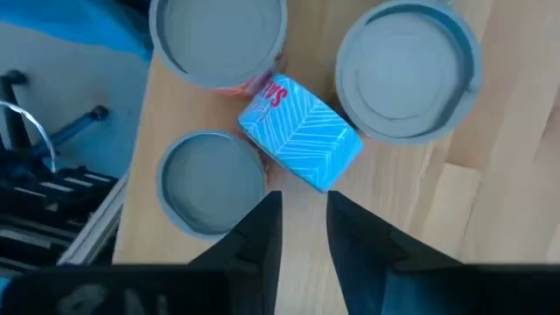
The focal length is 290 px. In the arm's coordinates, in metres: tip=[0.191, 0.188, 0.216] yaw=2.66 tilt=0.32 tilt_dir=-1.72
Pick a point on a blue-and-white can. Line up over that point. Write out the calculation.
Blue-and-white can: pixel (302, 134)
Going straight down, the gripper lands at: (308, 192)
Error right in the picture ≈ -0.003 m
Error up in the picture ≈ 0.028 m
Picture right, in the arm's axes = (cos(yaw), sin(yaw)) = (cos(2.66), sin(2.66)) = (-0.886, 0.463)
Picture up, in the arm's axes = (-sin(yaw), cos(yaw)) = (-0.463, -0.886)
Move = error right × picture right + error up × picture up = -0.003 × (-0.886, 0.463) + 0.028 × (-0.463, -0.886) = (-0.010, -0.026) m
New position = tip + move = (0.191, 0.188) + (-0.010, -0.026) = (0.181, 0.162) m
Distance to move = √((-0.010)² + (-0.026)²) = 0.028 m
Lined up to begin with (within 0.02 m)? 0.028 ≥ 0.02, so no
